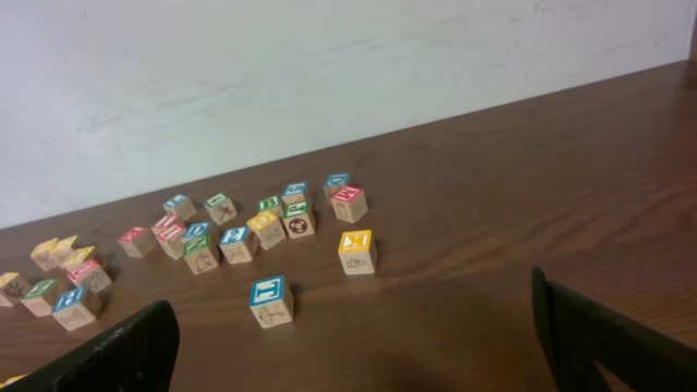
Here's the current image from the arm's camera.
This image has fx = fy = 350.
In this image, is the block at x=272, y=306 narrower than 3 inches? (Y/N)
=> Y.
